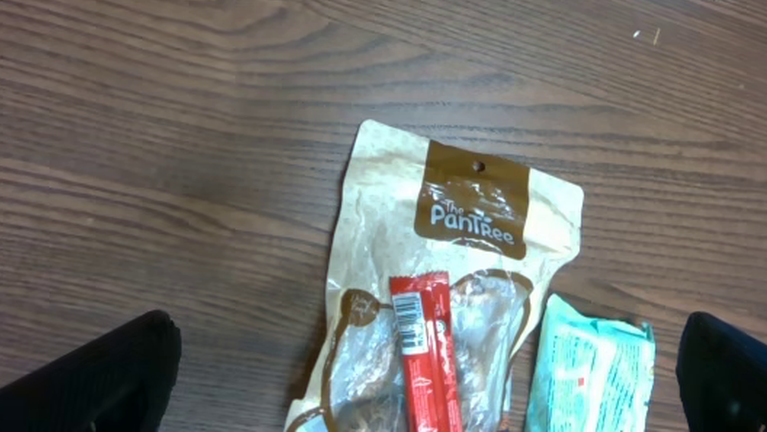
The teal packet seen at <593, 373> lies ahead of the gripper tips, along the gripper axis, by 13.4 cm.
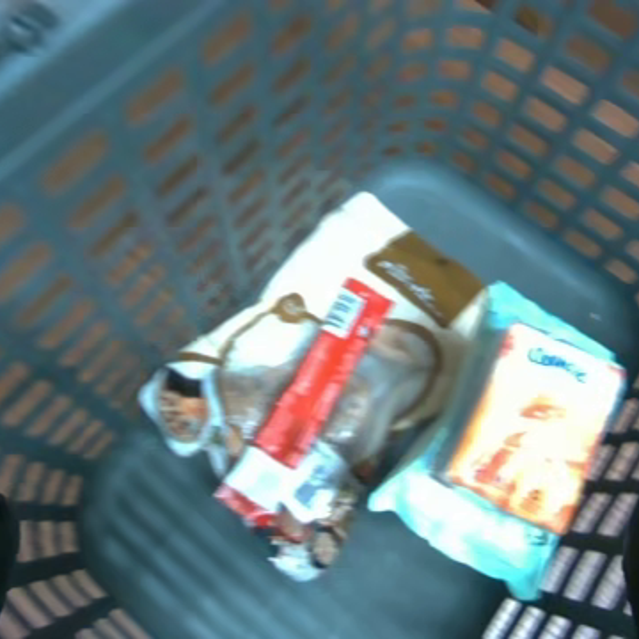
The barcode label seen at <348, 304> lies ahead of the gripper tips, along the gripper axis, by 26.2 cm.
